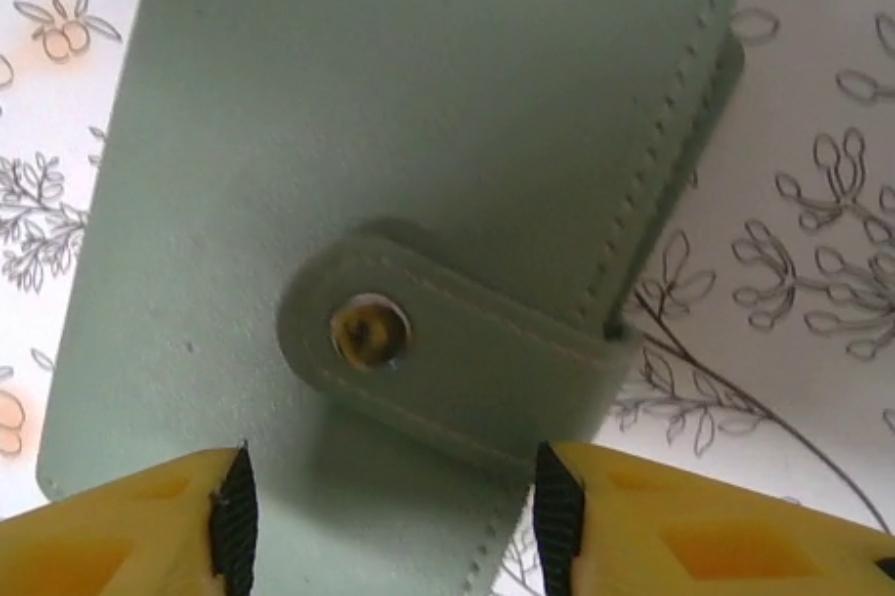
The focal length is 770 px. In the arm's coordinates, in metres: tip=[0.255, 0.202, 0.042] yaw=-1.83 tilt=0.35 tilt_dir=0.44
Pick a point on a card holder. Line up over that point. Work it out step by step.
Card holder: pixel (401, 112)
Going straight down, the gripper lands at: (405, 458)
Error right in the picture ≈ 0.000 m
Error up in the picture ≈ 0.044 m
Picture right, in the arm's axes = (cos(yaw), sin(yaw)) = (cos(-1.83), sin(-1.83)) = (-0.256, -0.967)
Picture up, in the arm's axes = (-sin(yaw), cos(yaw)) = (0.967, -0.256)
Move = error right × picture right + error up × picture up = 0.000 × (-0.256, -0.967) + 0.044 × (0.967, -0.256) = (0.043, -0.011) m
Goal = tip + move = (0.255, 0.202) + (0.043, -0.011) = (0.298, 0.191) m
Length of the move = √(0.043² + (-0.011)²) = 0.044 m
Lined up already (within 0.02 m)? 0.044 ≥ 0.02, so no
